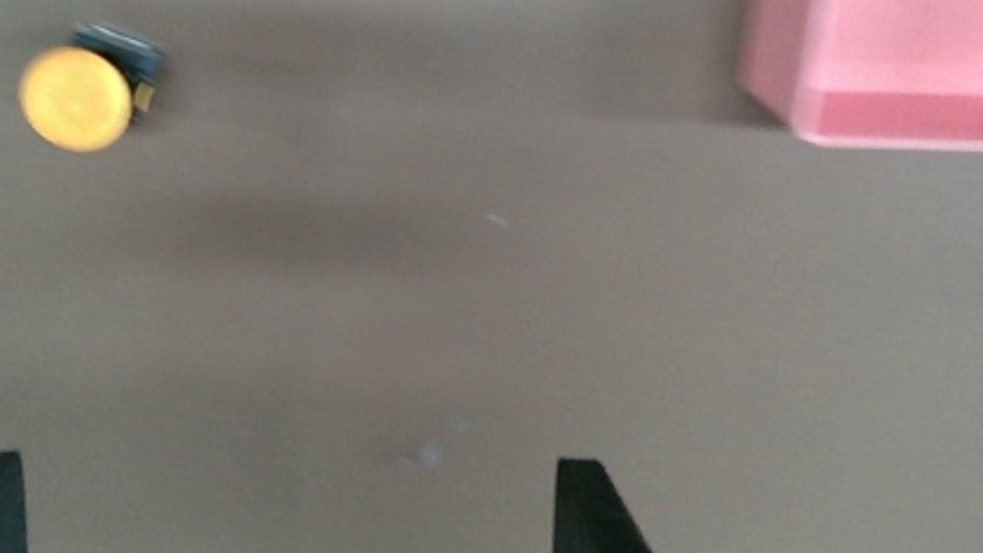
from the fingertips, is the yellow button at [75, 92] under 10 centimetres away No
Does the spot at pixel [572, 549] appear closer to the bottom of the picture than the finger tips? Yes
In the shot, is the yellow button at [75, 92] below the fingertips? No
